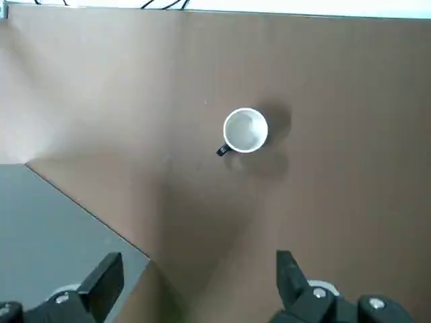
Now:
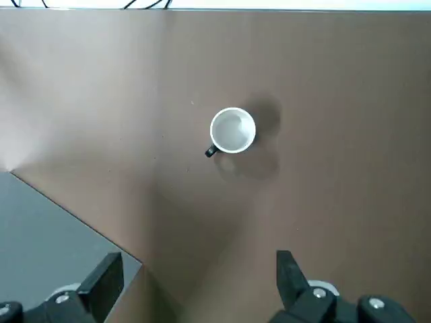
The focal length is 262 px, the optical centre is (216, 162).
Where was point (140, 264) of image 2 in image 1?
[148, 260]
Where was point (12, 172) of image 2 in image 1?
[26, 164]
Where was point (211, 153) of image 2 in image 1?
[223, 152]
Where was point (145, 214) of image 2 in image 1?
[155, 210]
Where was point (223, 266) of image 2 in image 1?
[230, 264]
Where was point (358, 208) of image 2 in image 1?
[365, 211]
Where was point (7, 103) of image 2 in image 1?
[24, 96]
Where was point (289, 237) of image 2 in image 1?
[296, 238]
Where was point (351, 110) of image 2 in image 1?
[361, 114]
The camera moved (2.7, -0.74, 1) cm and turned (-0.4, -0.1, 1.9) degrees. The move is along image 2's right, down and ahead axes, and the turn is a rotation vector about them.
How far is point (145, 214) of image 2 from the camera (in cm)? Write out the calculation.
In image 1: (155, 210)
Lens distortion: small
With the camera's turn undone = (155, 210) rotated by (0.4, 0.1, -1.9) degrees = (157, 210)
Shift in x = 157 - 145 = 12 px
Pixels from centre = 157 - 216 = -59 px
Depth = (focal length × move right - pixels from centre × move ahead) / shift = (262 × 2.7 - (-59) × 1) / 12 = (707.4 - (-59)) / 12 = 766.4 / 12 = 63.9 cm
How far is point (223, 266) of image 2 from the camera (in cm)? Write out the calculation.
In image 1: (230, 264)
Lens distortion: small
With the camera's turn undone = (230, 264) rotated by (0.4, 0.1, -1.9) degrees = (234, 261)
Shift in x = 234 - 223 = 11 px
Pixels from centre = 234 - 216 = 18 px
Depth = (focal length × move right - pixels from centre × move ahead) / shift = (262 × 2.7 - 18 × 1) / 11 = (707.4 - 18) / 11 = 689.4 / 11 = 62.7 cm
